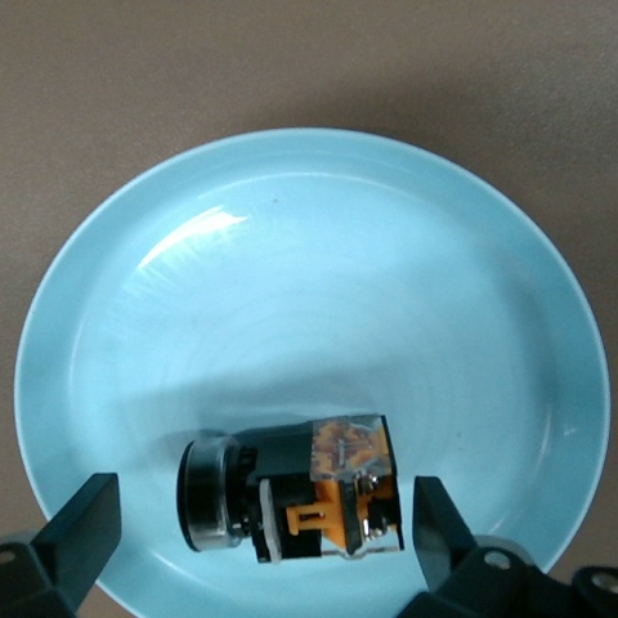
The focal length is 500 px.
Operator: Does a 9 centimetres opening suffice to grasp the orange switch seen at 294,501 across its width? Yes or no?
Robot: Yes
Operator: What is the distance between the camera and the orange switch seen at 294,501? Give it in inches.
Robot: 5.6 inches
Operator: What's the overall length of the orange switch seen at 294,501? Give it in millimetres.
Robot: 64 millimetres
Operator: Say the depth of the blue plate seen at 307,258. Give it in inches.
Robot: 6.2 inches
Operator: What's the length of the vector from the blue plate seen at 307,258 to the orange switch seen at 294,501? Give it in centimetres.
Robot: 7.3 centimetres
